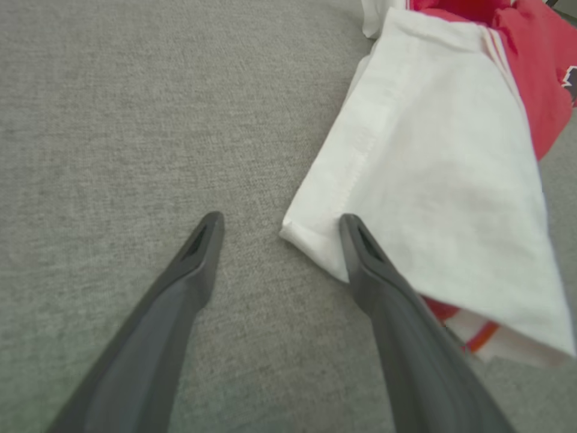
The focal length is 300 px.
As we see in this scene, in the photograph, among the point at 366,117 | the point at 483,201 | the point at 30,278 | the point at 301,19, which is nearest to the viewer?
the point at 30,278

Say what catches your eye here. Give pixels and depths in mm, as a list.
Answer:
- garment [442, 169]: 102 mm

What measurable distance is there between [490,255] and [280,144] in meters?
0.08

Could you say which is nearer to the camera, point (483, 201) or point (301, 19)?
point (483, 201)

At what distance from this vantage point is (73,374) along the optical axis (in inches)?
2.65

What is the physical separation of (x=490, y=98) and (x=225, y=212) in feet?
0.37

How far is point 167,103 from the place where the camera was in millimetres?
114

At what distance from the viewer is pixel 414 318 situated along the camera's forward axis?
0.07 meters

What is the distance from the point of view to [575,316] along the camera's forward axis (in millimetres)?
140

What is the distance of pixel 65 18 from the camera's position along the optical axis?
0.12m

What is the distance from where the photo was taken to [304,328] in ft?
0.30

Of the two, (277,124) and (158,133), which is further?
(277,124)

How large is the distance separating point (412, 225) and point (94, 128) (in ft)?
0.38

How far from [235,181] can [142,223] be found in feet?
0.12

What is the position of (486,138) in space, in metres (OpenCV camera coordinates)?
(0.072, -0.028, 0.107)

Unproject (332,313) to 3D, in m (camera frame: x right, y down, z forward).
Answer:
(0.014, 0.031, 0.097)

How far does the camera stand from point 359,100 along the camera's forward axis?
12.1cm

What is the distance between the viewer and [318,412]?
0.276ft
